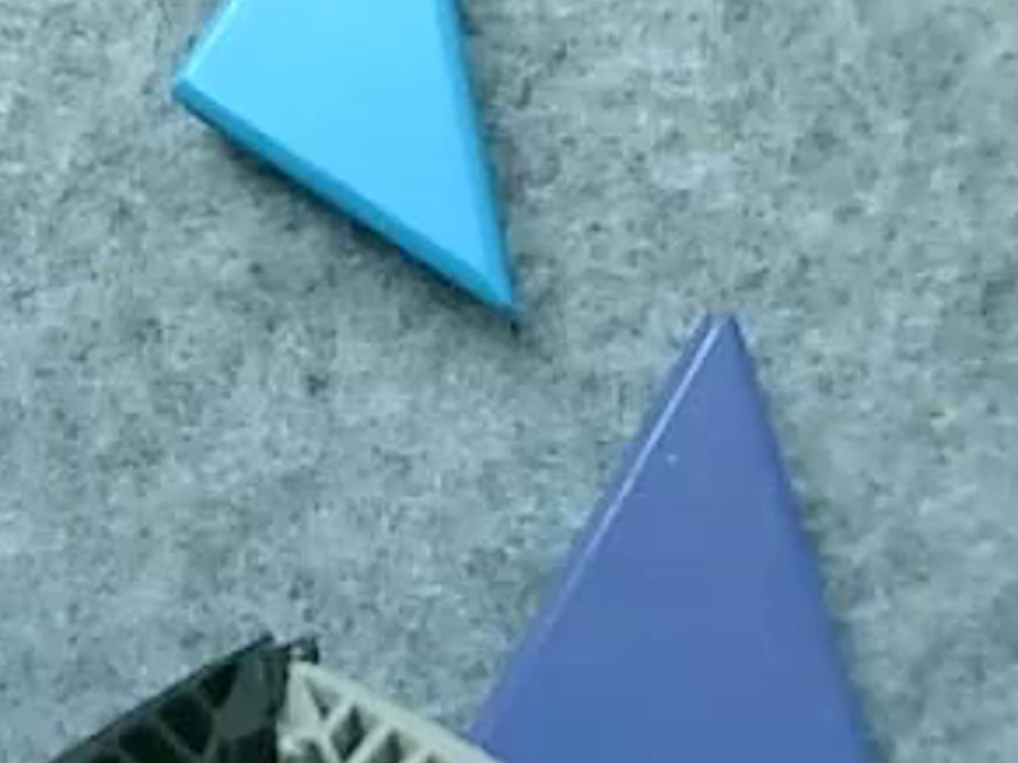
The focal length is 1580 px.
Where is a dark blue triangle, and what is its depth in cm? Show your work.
Pixel: (687, 652)
Edges: (481, 714), (828, 605)
Size in pixels = sqrt((828 - 481)^2 + (714 - 605)^2) = 364 px
True size: about 2.7 cm
Distance from the camera = focal length * true size / size in pixels = 1580 * 2.7 / 364 = 11.7 cm
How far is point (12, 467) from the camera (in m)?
0.142
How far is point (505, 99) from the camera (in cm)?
13.5
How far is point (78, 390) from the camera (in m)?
0.141
